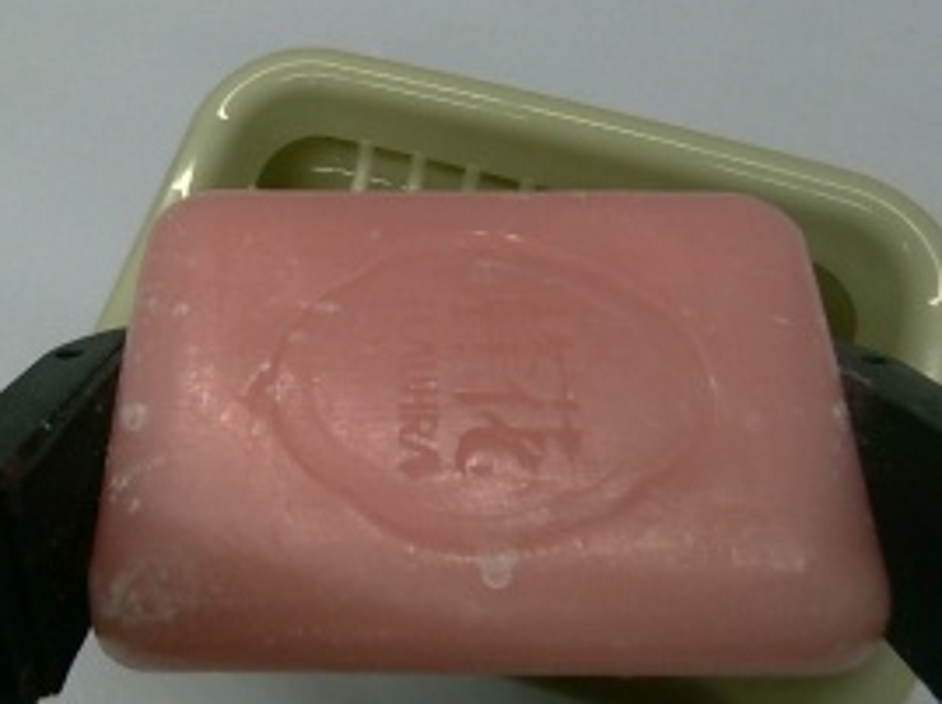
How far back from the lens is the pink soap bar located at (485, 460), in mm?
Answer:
Close to 70mm.
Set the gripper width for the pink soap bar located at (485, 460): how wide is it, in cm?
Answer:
Around 4.8cm across.
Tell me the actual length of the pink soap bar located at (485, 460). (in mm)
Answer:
71mm end to end.
